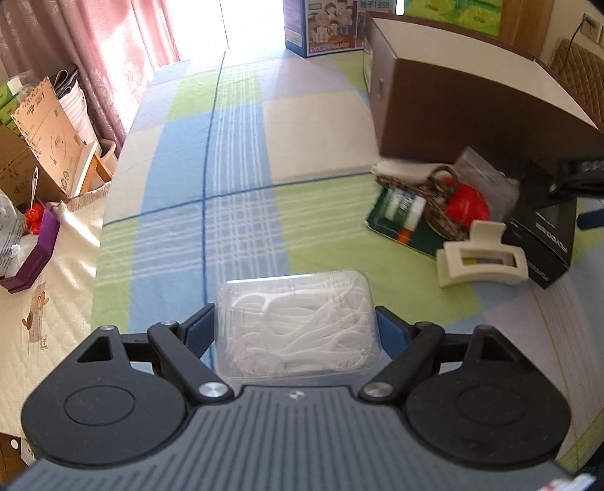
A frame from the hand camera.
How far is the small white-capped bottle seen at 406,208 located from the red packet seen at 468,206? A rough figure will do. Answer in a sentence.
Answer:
The distance separating the small white-capped bottle seen at 406,208 and the red packet seen at 468,206 is roughly 64mm.
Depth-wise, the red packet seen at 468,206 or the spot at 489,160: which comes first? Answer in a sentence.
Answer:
From the camera's viewpoint, the closer of the red packet seen at 468,206 and the spot at 489,160 is the red packet seen at 468,206.
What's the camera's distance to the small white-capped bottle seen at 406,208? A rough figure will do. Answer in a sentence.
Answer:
The camera sees the small white-capped bottle seen at 406,208 at a depth of 226mm.
